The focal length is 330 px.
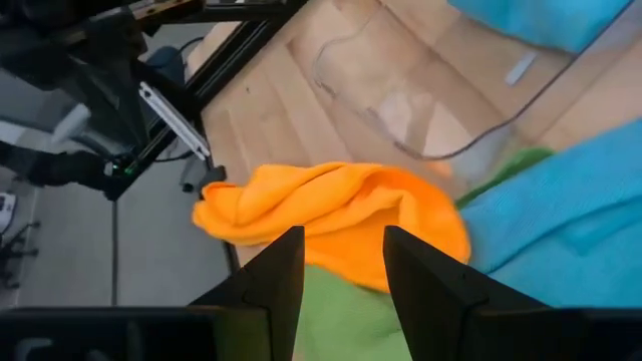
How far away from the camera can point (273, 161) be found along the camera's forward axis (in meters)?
0.435

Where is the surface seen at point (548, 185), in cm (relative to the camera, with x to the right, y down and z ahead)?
(15.9, 0.2, 22.2)

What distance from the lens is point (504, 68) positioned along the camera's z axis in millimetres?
299

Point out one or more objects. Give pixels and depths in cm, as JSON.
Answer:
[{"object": "green towel", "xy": [331, 321], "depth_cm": 25.6}]

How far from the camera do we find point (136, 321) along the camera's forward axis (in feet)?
0.115

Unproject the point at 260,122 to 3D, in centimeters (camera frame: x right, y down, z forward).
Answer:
(-8.3, -8.7, 47.8)

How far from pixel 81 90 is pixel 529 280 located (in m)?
0.299

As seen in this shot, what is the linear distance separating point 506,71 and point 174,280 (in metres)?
1.910

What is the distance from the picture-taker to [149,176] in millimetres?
2346

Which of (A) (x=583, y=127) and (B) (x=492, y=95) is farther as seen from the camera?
(B) (x=492, y=95)

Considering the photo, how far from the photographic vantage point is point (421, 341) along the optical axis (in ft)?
0.257

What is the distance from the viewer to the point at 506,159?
0.899 feet

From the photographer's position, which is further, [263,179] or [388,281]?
[263,179]

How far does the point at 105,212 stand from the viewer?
2.591 m

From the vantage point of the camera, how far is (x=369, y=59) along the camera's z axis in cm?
39.6

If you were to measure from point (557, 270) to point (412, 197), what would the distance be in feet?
0.371

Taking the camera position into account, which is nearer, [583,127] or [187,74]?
[583,127]

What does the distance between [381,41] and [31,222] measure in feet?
15.047
